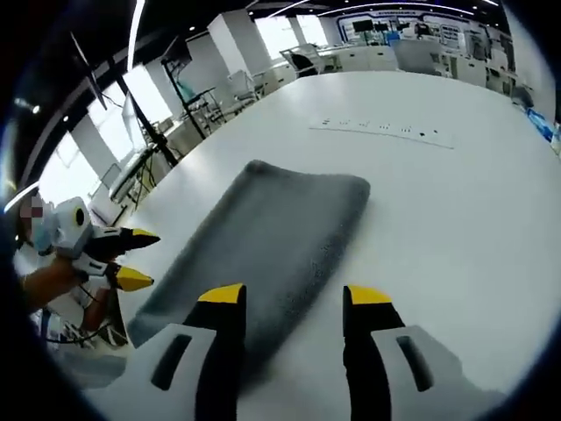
camera-to-point at (221, 217) distance	233mm.
nearer of the point at (436, 257) and the point at (449, 195)	The point at (436, 257).
farther from lens, the point at (423, 317) or the point at (216, 282)	The point at (216, 282).
depth reading for the point at (429, 96)	329mm.
camera range to the point at (286, 104)	562mm.
est. distance the point at (221, 217) to the point at (216, 282)	88mm.
